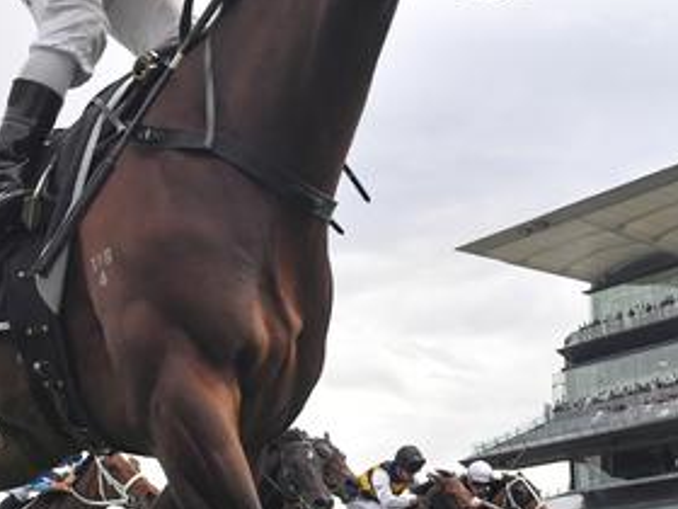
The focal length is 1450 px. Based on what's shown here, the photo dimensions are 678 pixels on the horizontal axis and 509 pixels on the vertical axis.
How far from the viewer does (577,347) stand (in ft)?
226

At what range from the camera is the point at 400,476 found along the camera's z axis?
17833 mm

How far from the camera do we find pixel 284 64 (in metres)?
4.15

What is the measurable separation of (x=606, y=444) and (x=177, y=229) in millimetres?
61772

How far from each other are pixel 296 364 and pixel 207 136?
2.29 ft

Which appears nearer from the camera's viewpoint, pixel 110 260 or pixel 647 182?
pixel 110 260

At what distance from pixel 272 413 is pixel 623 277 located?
65467 mm

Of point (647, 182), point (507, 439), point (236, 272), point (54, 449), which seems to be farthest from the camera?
point (507, 439)

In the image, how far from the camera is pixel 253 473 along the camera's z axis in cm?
413

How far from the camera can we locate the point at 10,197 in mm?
4693

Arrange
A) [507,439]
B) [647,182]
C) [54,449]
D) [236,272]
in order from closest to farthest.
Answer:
[236,272], [54,449], [647,182], [507,439]

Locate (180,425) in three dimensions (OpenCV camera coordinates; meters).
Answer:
(-0.41, 0.44, 3.69)

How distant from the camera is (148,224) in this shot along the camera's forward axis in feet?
13.2

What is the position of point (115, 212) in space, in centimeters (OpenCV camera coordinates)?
(-65, -12, 418)

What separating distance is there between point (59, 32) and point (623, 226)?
5986 centimetres

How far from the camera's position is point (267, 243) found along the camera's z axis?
398 cm

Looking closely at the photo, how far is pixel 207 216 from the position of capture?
157 inches

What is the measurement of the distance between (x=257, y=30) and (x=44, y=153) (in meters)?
1.07

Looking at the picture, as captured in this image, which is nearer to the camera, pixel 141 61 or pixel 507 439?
pixel 141 61

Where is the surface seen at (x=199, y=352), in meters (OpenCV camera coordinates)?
(-0.37, 0.26, 3.80)

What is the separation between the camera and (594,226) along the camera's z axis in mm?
63776

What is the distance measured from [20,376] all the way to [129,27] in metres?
1.45
